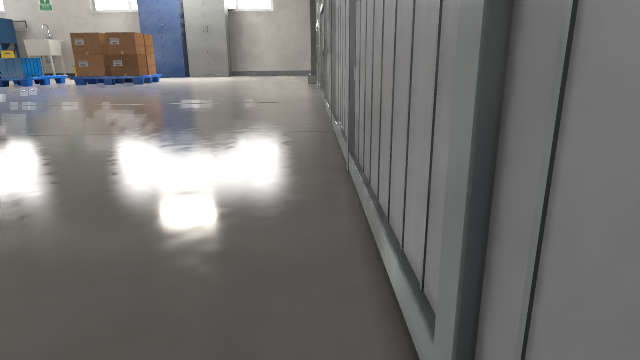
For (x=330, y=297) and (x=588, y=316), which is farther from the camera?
(x=330, y=297)

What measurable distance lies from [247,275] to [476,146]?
513mm

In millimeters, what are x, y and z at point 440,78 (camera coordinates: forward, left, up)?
(457, -132, 111)

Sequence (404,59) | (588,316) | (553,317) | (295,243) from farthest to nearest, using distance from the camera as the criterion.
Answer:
(295,243) → (404,59) → (553,317) → (588,316)

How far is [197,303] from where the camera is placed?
644mm

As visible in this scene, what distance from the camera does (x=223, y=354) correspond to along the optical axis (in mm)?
532

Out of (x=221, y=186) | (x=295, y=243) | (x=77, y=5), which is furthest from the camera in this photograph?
(x=77, y=5)

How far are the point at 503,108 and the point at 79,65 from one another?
7841 millimetres

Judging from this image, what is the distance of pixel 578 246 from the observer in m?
0.226

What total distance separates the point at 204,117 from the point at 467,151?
2630mm

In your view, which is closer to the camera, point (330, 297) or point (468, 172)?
point (468, 172)

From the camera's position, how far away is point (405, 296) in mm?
571

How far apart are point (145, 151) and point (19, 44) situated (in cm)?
1063.0

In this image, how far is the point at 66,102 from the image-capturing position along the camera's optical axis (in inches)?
154.64

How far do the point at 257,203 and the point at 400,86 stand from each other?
56.5 cm

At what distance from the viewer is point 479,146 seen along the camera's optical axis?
0.320m

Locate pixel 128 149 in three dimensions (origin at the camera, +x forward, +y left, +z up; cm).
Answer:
(178.5, 82.2, 13.1)

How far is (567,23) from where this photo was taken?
0.227 metres

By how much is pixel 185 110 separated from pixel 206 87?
2925 mm

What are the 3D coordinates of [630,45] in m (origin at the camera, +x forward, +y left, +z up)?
(0.187, -0.139, 0.060)

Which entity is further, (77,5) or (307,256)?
(77,5)

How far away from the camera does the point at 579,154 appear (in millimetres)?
224

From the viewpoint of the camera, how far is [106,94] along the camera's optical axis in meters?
4.850
